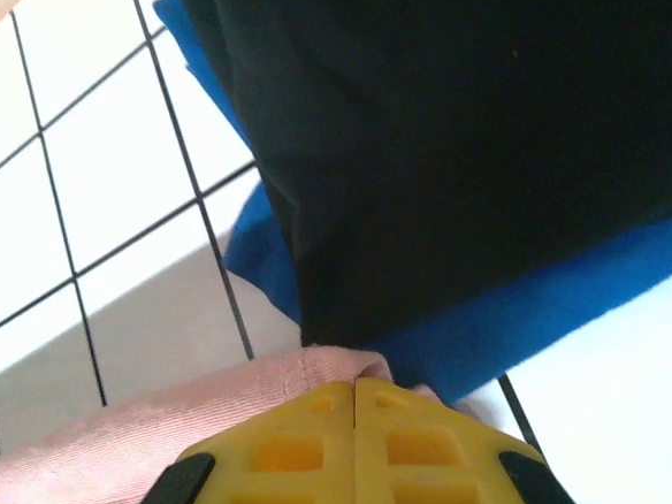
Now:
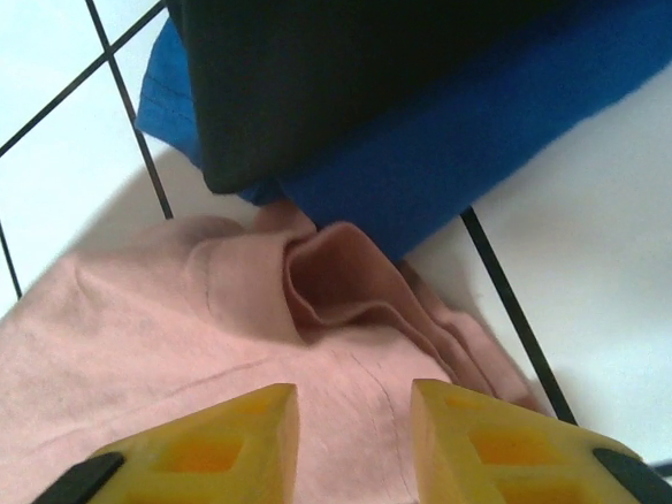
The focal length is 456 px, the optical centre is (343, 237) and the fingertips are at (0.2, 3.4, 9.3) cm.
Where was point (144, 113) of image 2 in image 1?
[233, 257]
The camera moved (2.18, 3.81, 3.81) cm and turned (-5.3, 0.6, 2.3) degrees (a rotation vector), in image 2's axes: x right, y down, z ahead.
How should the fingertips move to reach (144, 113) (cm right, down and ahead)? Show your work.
Same point in image 1: (233, 257)
Lens distortion: small
With the camera's turn undone = (233, 257) rotated by (5.3, -0.6, -2.3) degrees = (228, 219)
Disparity in y = 219 - 113 = 106 px
Pixels from centre = 219 - 237 = -18 px
Depth = (focal length · move down - pixels from centre · move ahead) / disparity = (456 · 3.81 - (-18) · 3.81) / 106 = (1737.36 - (-68.58)) / 106 = 1805.94 / 106 = 17.0 cm
Right of the camera = (x - centre x) · depth / focal length = (144 - 343) · 17.0 / 456 = -7.4 cm
Down from the camera = (y - centre y) · depth / focal length = (113 - 237) · 17.0 / 456 = -4.6 cm
From the fingertips = (right, down, depth) - fingertips = (-7.4, -4.6, 17.0) - (0.2, 3.4, 9.3) = (-7.6, -8.0, 7.7) cm
If I closed now, would that point be between the fingertips? no
